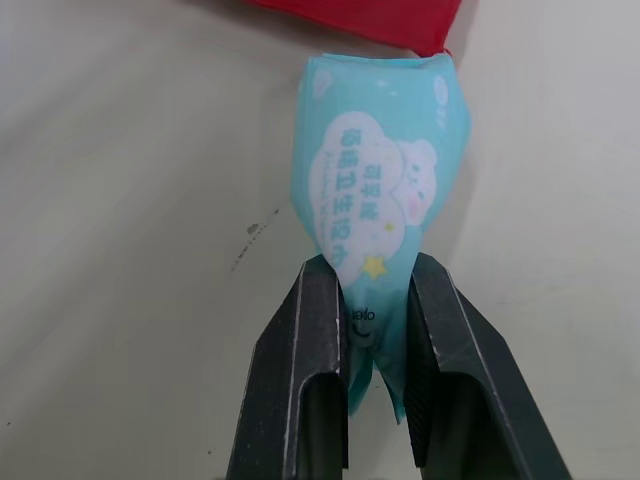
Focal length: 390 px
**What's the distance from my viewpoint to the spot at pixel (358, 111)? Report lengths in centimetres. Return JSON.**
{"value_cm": 8.1}

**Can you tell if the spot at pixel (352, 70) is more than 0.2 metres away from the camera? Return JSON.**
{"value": false}

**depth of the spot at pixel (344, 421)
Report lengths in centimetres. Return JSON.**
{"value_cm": 6.3}

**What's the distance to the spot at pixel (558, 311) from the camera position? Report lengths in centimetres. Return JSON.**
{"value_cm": 10.2}

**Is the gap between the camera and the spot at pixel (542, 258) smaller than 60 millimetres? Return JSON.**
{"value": false}

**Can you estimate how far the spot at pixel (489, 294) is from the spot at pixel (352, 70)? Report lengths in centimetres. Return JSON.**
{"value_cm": 6.5}

